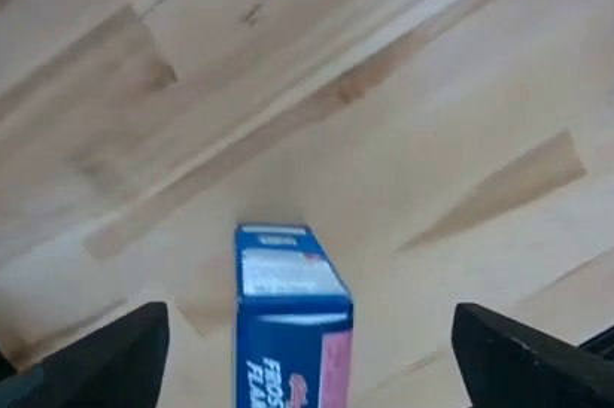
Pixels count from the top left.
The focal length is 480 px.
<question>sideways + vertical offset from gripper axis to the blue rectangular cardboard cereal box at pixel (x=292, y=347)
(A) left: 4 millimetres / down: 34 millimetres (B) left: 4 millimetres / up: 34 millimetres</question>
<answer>A</answer>
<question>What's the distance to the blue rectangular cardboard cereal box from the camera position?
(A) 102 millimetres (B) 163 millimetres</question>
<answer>B</answer>
